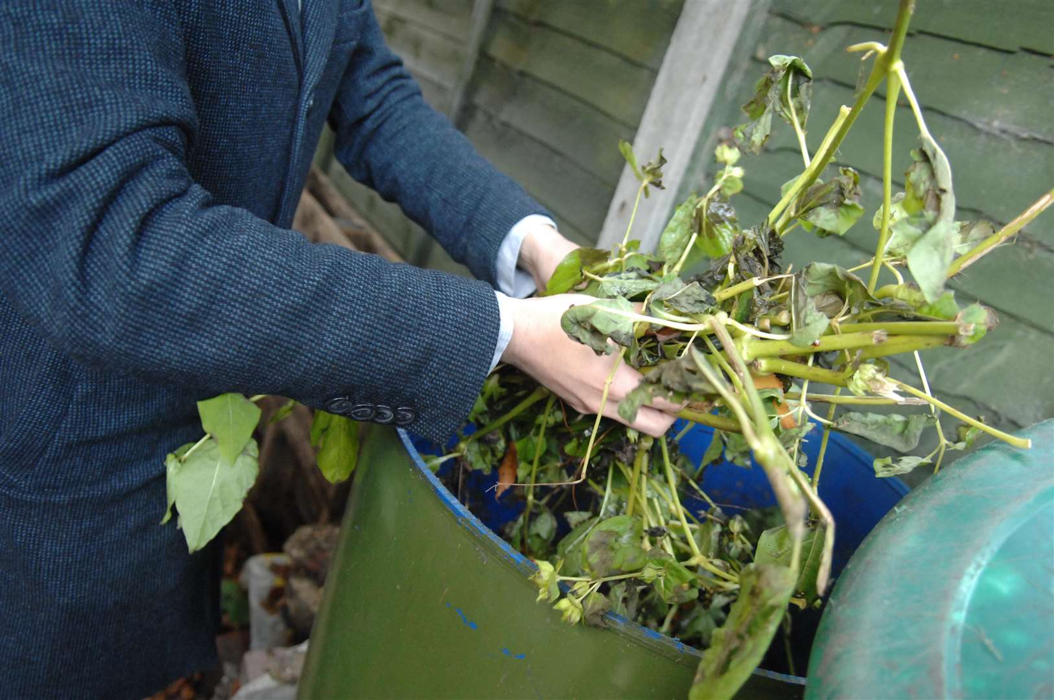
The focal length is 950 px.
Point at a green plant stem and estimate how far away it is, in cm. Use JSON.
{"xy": [887, 177], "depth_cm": 93.1}
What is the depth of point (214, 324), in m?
0.950
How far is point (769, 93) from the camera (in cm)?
109.7
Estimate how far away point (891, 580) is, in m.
0.806
